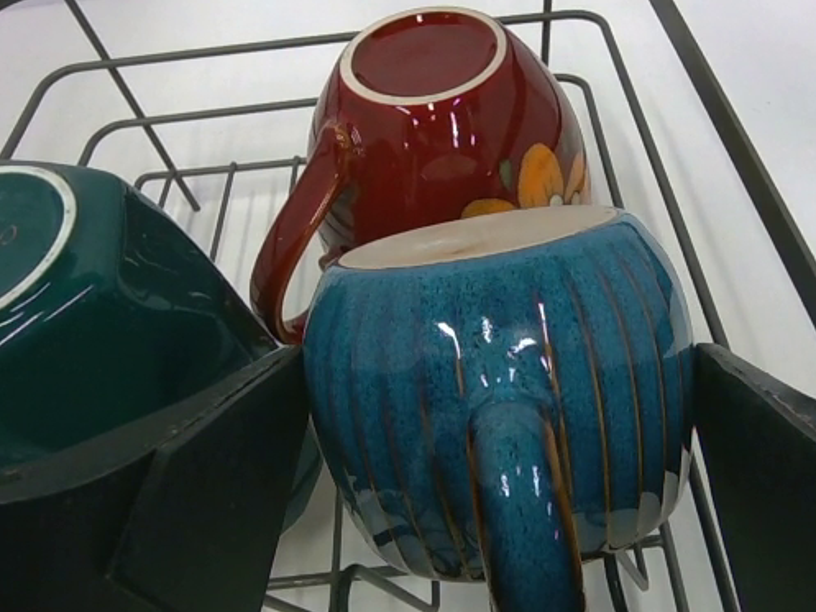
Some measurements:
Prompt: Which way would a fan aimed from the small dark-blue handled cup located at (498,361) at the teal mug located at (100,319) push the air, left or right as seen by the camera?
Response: left

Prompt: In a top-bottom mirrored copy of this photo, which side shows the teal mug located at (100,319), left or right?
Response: left

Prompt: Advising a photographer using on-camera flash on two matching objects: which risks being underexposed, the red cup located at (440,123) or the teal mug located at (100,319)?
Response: the red cup

